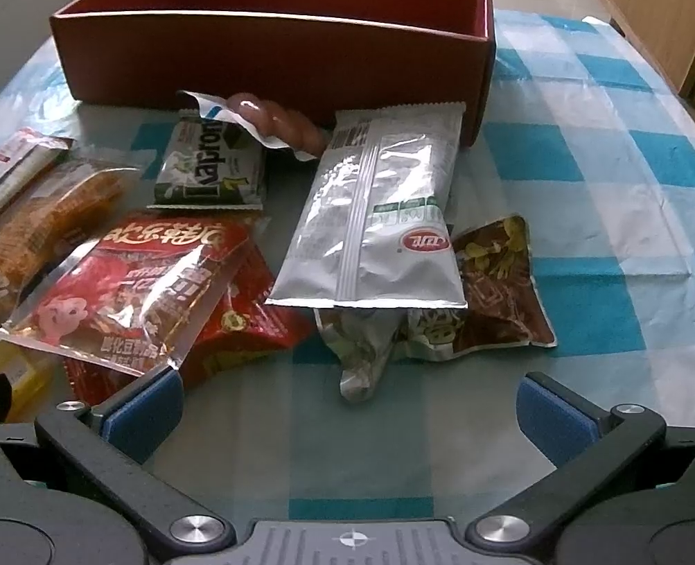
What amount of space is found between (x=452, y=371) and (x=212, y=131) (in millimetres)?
184

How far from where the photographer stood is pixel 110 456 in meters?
0.072

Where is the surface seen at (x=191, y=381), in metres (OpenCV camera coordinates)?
(-0.064, 0.041, 0.203)

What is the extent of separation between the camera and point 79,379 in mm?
189

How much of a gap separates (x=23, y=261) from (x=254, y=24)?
0.176 metres

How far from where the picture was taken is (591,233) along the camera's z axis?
260 millimetres

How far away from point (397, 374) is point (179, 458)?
9.6cm

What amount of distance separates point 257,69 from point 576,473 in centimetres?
27.8

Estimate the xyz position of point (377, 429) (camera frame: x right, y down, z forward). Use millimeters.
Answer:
(12, 59, 201)

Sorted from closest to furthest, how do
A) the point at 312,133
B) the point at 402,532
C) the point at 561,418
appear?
the point at 402,532, the point at 561,418, the point at 312,133

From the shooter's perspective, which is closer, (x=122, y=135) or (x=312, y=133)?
(x=312, y=133)

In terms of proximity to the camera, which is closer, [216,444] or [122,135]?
[216,444]

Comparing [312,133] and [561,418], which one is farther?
[312,133]

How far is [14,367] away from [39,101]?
241 millimetres

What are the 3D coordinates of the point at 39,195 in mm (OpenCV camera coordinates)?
(-172, -46, 249)

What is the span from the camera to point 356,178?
227 mm

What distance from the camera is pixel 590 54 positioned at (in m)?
0.387

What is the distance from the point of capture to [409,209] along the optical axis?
0.205 metres

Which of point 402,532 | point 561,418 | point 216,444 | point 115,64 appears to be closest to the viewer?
point 402,532

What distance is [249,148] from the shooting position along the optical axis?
0.269m

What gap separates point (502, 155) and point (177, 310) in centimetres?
21.1

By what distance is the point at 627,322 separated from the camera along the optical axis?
0.227 m

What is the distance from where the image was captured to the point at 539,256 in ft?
0.820
